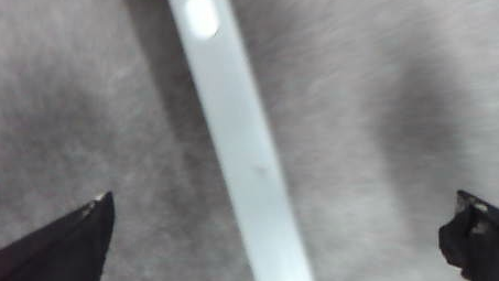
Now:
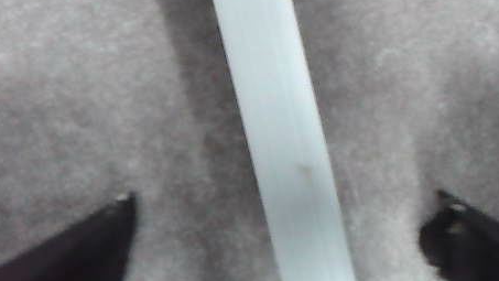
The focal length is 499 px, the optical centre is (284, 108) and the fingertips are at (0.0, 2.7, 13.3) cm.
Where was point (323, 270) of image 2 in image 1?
[279, 245]
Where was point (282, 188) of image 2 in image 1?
[244, 186]
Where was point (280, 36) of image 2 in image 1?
[237, 75]
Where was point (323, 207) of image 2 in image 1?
[277, 199]
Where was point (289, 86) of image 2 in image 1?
[245, 111]
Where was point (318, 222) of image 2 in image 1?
[274, 210]
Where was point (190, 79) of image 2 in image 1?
[171, 110]
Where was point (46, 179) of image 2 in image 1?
[61, 192]
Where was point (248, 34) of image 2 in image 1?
[213, 75]
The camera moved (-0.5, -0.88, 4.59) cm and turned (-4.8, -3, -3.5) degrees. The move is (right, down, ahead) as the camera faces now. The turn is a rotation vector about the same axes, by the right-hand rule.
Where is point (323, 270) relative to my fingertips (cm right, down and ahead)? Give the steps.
Match in image 1: (279, 245)
Lens distortion: small
Corrected for the turn = (279, 245) rotated by (4.8, 3, 3.5) degrees = (298, 201)
Parallax in y = 201 - 270 = -69 px
Pixels from centre = 201 - 108 = 93 px
Depth = (focal length * move down - pixels from centre * move ahead) / parallax = (499 * (-0.88) - 93 * 4.59) / (-69) = (-439.12 - 426.87) / (-69) = -865.99 / (-69) = 12.6 cm
Right of the camera = (x - centre x) * depth / focal length = (323 - 284) * 12.6 / 499 = 1.0 cm
Down from the camera = (y - centre y) * depth / focal length = (270 - 108) * 12.6 / 499 = 4.1 cm
From the fingertips = (right, down, depth) - fingertips = (1.0, 4.1, 12.6) - (0.0, 2.7, 13.3) = (1.0, 1.4, -0.7) cm
Would the fingertips close on that exact spot? maybe
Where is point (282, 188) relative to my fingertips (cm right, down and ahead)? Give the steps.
Match in image 1: (244, 186)
Lens distortion: small
Corrected for the turn = (244, 186) rotated by (4.8, 3, 3.5) degrees = (267, 142)
Parallax in y = 142 - 188 = -46 px
Pixels from centre = 142 - 108 = 34 px
Depth = (focal length * move down - pixels from centre * move ahead) / parallax = (499 * (-0.88) - 34 * 4.59) / (-46) = (-439.12 - 156.06) / (-46) = -595.18 / (-46) = 12.9 cm
Right of the camera = (x - centre x) * depth / focal length = (282 - 284) * 12.9 / 499 = -0.1 cm
Down from the camera = (y - centre y) * depth / focal length = (188 - 108) * 12.9 / 499 = 2.1 cm
From the fingertips = (right, down, depth) - fingertips = (-0.1, 2.1, 12.9) - (0.0, 2.7, 13.3) = (-0.1, -0.6, -0.4) cm
Would the fingertips close on that exact spot? yes
